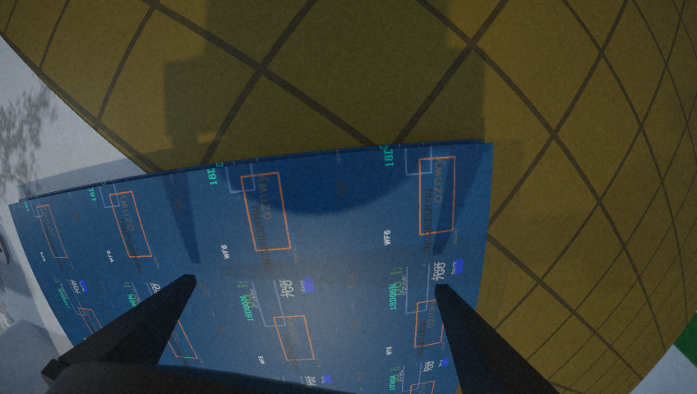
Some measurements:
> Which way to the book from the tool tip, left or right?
left
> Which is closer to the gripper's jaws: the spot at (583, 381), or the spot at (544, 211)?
the spot at (544, 211)
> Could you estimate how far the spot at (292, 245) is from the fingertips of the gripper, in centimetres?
1.5 centimetres
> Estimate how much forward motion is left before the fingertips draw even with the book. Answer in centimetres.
0.7 centimetres
